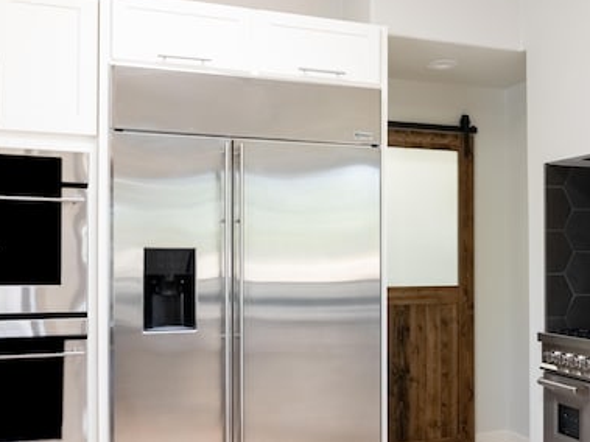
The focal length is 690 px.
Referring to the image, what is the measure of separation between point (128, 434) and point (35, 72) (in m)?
1.49

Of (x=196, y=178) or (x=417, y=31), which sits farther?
(x=417, y=31)

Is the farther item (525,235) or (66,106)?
(525,235)

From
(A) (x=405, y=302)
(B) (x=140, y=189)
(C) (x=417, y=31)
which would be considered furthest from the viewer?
(A) (x=405, y=302)

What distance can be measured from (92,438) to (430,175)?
8.64 feet

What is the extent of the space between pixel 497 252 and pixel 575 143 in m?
1.42

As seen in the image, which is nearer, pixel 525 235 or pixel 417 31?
pixel 417 31

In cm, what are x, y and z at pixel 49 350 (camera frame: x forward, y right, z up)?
(279, -96, -52)

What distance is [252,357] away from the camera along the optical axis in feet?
9.72

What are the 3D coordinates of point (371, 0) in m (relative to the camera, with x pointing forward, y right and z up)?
(3.47, 0.38, 1.09)

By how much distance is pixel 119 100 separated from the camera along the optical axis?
9.47 feet

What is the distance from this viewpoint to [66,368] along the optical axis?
9.21 feet

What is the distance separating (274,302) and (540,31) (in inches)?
79.4

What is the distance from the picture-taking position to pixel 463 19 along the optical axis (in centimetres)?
362

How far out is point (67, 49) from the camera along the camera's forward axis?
289cm

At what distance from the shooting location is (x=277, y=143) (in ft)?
9.97

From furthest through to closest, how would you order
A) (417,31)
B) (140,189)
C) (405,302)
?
(405,302)
(417,31)
(140,189)

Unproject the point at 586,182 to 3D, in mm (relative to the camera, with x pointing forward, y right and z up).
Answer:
(3629, 1572, 208)

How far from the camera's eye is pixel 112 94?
2.88m

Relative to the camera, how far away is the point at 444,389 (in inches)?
173

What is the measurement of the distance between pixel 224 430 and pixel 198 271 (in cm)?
68

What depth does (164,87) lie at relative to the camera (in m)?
2.93

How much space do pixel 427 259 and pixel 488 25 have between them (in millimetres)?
1500
